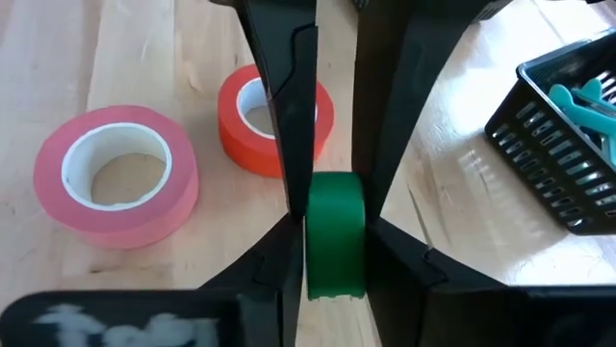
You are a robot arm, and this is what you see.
1. If the camera image were flipped horizontally, on which side of the pink tape roll at (114, 131) would the red tape roll at (248, 146) appear, right or left?
left
2. Reading the image from right to left, which do you come to first, the red tape roll at (248, 146) or the pink tape roll at (114, 131)?
the red tape roll
